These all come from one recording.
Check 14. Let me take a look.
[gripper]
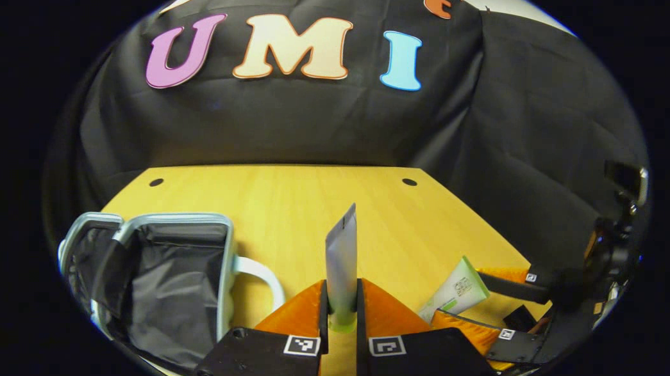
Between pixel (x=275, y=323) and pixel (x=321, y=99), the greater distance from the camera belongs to pixel (x=321, y=99).
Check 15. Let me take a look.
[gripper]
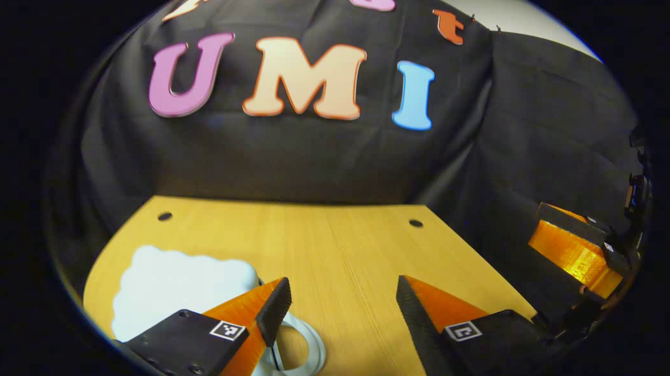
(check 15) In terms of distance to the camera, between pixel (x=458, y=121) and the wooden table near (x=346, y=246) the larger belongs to pixel (x=458, y=121).
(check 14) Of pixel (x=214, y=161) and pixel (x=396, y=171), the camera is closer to pixel (x=214, y=161).
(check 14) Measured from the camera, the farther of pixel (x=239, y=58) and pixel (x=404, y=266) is pixel (x=239, y=58).
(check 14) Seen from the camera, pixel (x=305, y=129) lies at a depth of 59.0 cm.
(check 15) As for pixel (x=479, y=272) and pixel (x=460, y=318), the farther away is pixel (x=479, y=272).
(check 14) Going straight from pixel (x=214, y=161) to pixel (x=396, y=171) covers 61.9 cm.
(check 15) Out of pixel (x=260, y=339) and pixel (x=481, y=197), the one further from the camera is pixel (x=481, y=197).
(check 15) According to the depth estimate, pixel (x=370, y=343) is 22.1 cm from the camera.
